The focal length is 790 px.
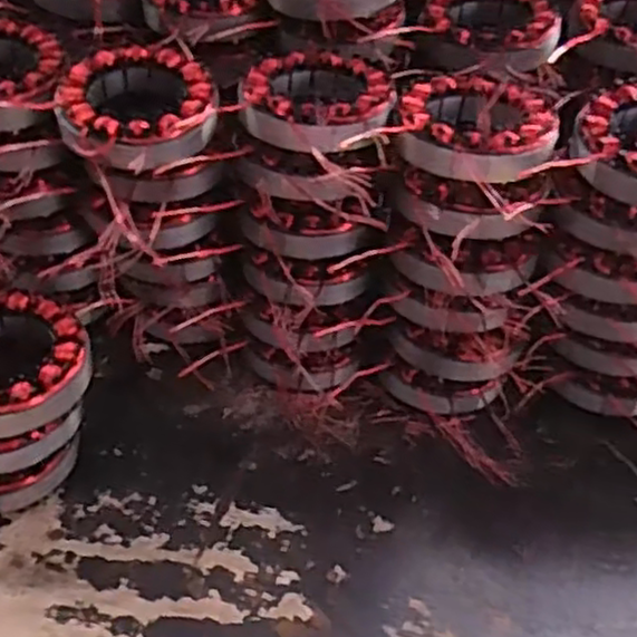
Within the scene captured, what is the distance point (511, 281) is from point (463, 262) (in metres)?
0.029

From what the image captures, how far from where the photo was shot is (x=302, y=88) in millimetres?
474

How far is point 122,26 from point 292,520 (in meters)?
0.345

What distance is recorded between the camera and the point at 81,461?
0.474 metres

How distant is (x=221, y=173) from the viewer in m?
0.468

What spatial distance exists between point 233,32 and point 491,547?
13.84 inches

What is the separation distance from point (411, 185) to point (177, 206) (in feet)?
0.451

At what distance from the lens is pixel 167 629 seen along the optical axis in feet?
1.329

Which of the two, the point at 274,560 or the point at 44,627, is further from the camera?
the point at 274,560

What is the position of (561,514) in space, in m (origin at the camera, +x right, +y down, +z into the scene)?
(0.142, 0.115, 0.470)

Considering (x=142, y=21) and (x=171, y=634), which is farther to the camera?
(x=142, y=21)

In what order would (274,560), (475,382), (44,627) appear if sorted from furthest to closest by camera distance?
(475,382)
(274,560)
(44,627)

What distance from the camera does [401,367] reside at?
1.663 ft

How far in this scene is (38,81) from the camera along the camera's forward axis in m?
0.431

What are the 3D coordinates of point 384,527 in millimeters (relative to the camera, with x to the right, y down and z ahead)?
(37, 120, 458)

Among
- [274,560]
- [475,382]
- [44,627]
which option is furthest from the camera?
[475,382]

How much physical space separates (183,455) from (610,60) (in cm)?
36.9

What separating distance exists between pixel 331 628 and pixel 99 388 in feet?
0.710

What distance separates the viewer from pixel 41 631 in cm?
39.6

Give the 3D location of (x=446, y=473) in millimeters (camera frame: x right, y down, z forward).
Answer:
(77, 94, 484)

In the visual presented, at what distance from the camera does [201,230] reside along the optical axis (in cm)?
48.0

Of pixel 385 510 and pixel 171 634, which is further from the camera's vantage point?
pixel 385 510

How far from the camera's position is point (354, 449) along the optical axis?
496 millimetres
